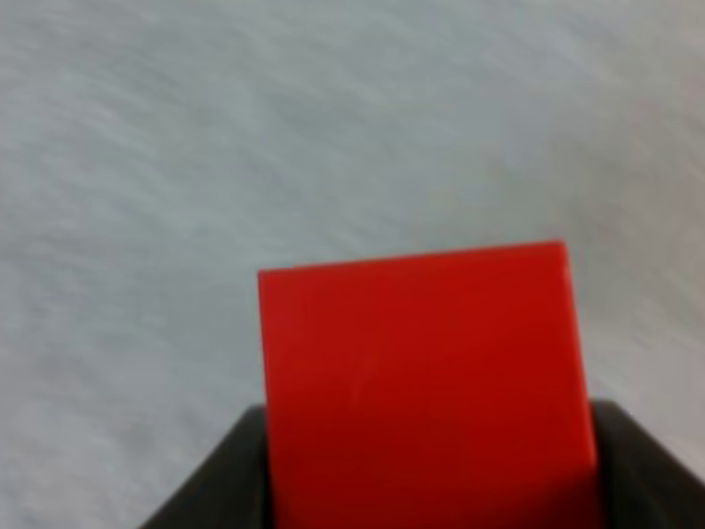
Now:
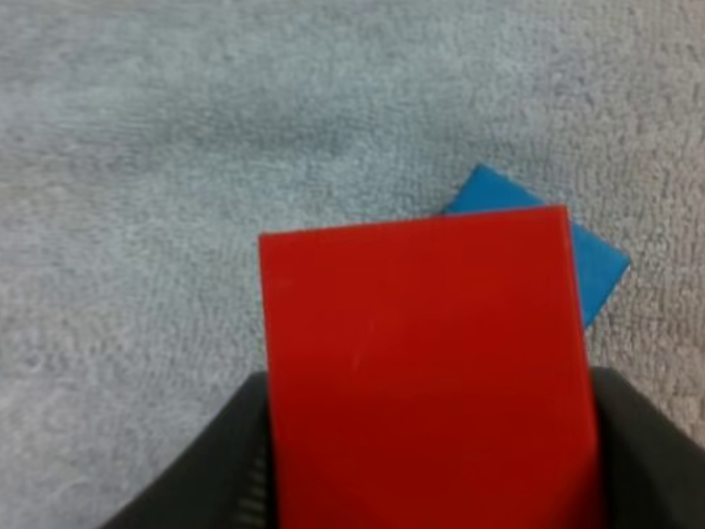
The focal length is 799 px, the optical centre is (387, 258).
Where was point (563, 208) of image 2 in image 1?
moved
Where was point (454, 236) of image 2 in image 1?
moved
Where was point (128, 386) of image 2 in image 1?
out of view
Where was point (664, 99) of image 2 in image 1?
out of view
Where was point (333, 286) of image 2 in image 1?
moved
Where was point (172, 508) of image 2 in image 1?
on the gripper
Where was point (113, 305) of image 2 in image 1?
out of view
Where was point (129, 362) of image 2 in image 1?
out of view
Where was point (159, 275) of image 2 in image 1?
out of view
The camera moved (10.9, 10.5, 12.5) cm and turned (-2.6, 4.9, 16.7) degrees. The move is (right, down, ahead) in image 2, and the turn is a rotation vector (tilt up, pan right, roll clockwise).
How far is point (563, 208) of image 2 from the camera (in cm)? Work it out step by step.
Match in image 1: it moved, so can't triangulate
Estimated depth ≈ 10.9 cm
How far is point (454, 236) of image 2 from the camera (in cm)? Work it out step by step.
Match in image 1: it moved, so can't triangulate
Estimated depth ≈ 10.8 cm
